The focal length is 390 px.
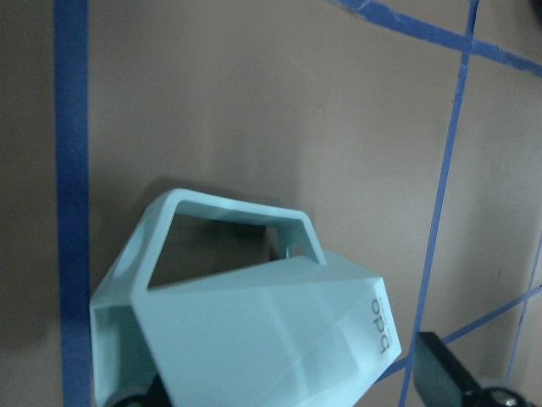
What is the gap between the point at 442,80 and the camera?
25.6cm

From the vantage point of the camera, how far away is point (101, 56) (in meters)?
0.131

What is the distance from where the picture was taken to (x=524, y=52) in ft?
1.046

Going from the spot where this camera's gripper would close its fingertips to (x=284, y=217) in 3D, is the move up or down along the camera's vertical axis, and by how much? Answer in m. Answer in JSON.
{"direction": "up", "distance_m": 0.052}

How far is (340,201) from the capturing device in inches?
8.74

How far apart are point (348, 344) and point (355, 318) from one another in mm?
11

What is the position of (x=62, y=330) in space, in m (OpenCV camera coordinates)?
(-0.077, 0.046, 0.144)

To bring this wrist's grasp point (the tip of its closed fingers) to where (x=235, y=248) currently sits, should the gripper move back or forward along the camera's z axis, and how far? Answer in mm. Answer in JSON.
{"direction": "forward", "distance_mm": 24}

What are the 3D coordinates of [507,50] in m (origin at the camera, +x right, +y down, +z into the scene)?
(0.180, -0.119, 0.300)

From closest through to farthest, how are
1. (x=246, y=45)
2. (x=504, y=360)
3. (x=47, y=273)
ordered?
(x=47, y=273), (x=246, y=45), (x=504, y=360)

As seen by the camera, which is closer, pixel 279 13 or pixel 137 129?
pixel 137 129

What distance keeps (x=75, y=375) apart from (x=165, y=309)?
69mm

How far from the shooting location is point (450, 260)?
1.050ft

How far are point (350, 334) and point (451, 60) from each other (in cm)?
20.2

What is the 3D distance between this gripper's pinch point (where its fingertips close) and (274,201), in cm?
6.9

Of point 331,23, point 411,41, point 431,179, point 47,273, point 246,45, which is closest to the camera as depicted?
point 47,273

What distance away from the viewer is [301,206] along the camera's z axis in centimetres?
20.5

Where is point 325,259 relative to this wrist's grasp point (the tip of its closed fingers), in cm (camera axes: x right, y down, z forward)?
(1.1, -3.3, 1.7)

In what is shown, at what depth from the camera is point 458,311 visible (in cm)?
35.2

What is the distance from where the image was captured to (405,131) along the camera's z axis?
0.244 meters

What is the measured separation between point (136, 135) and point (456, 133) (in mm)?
230

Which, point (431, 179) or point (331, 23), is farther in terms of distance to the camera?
point (431, 179)

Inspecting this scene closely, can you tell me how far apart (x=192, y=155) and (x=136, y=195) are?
2.7 centimetres

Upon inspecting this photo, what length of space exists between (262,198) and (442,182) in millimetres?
162

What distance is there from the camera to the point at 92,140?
5.35 inches

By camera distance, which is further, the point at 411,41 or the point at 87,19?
the point at 411,41

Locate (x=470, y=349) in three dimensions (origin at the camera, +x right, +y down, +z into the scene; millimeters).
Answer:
(197, 144, 391)
